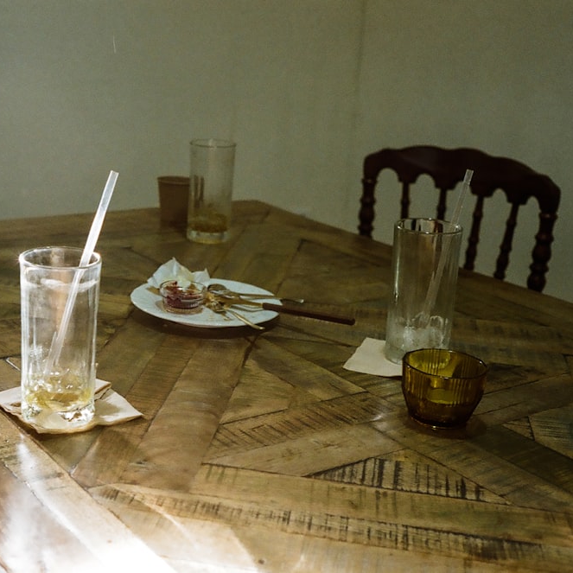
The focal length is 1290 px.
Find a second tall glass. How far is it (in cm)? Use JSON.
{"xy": [423, 286], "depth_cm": 126.7}
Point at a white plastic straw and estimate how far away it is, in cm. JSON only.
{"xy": [79, 271], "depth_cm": 109.1}
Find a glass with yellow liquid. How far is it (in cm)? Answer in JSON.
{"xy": [52, 349], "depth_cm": 110.9}
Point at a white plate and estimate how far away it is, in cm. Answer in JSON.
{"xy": [206, 315], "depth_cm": 135.6}
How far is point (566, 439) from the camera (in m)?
1.11
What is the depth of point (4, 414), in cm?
111.5
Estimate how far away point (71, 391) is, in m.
1.11
